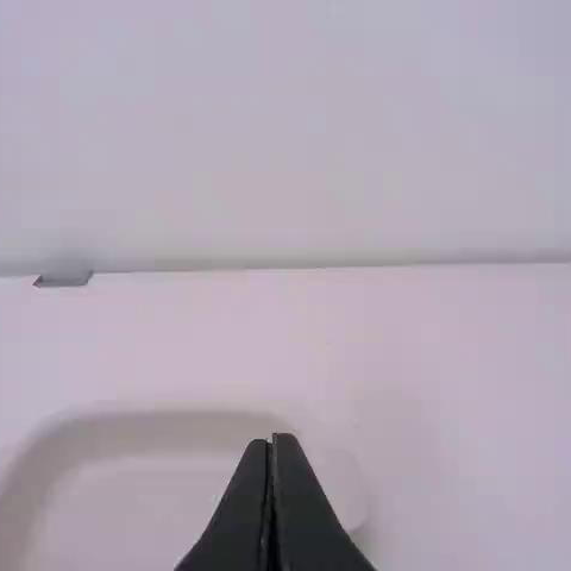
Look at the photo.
pre-approach end effector alignment for the dish seen at column 126, row 475 = 0.100 m to the left; 0.180 m down
fingertip approach distance the dish seen at column 126, row 475 = 0.161 m
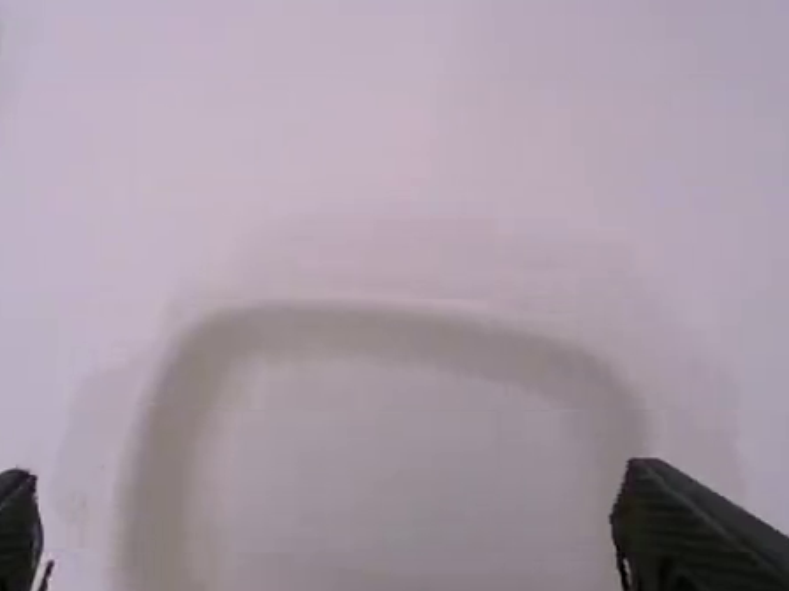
fingertip approach distance the white dish seen at column 379, row 472 = 0.140 m
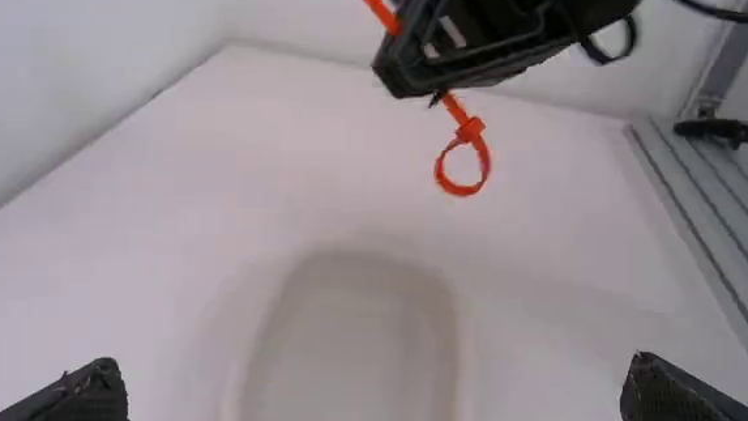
fingertip approach distance the white dish seen at column 242, row 403 = 0.144 m
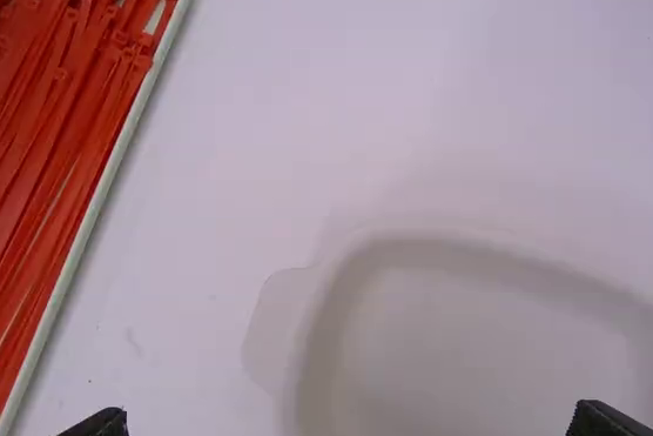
fingertip approach distance the tub seen at column 489, row 363 = 0.130 m
